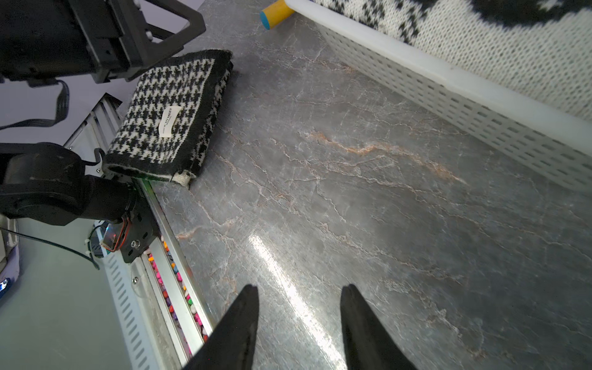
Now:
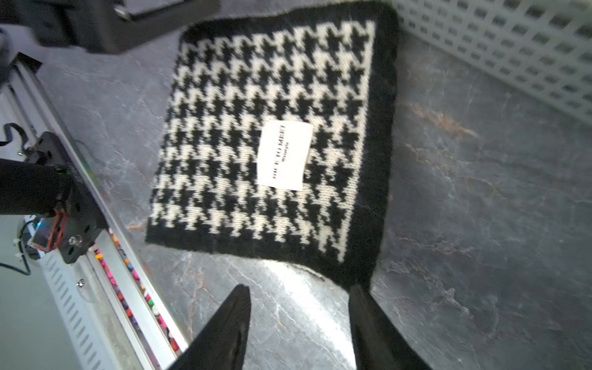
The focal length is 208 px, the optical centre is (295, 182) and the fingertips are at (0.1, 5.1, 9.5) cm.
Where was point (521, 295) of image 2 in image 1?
[503, 320]
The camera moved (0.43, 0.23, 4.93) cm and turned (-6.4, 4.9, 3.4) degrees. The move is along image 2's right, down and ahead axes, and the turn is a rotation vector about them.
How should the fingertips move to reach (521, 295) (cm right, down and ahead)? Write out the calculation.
Same point in image 1: (503, 320)
Lens distortion: small
Without the rotation = (503, 320) rotated by (6.4, -4.9, -3.4) degrees = (466, 270)
Disparity in x = 466 − 521 = -55 px
Pixels from centre = 466 − 295 = 171 px
Depth = (focal length × move right − pixels from centre × move ahead) / disparity = (208 × 0.43 − 171 × 4.93) / (-55) = (89.44 − 843.03) / (-55) = -753.59 / (-55) = 13.7 cm
Right of the camera ≈ 15.0 cm
Down from the camera ≈ 7.0 cm
Offset = (right, down, depth) − fingertips = (15.0, 7.0, 13.7) − (0.1, 5.1, 9.5) = (14.9, 1.9, 4.2) cm
Between the fingers? no
